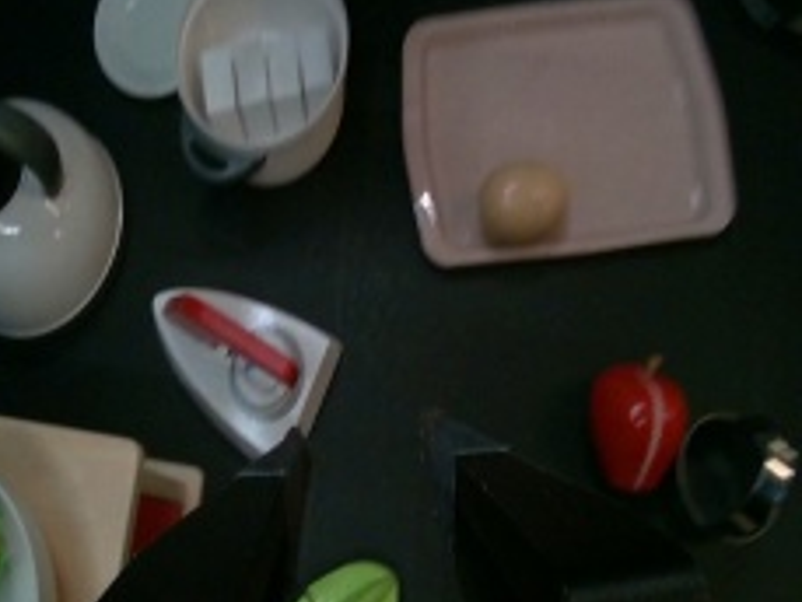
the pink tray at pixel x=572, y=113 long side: 9.4 in
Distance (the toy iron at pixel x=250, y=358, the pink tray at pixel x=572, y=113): 10.8 in
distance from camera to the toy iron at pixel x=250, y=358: 12.7 in
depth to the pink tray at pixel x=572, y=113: 16.0 in
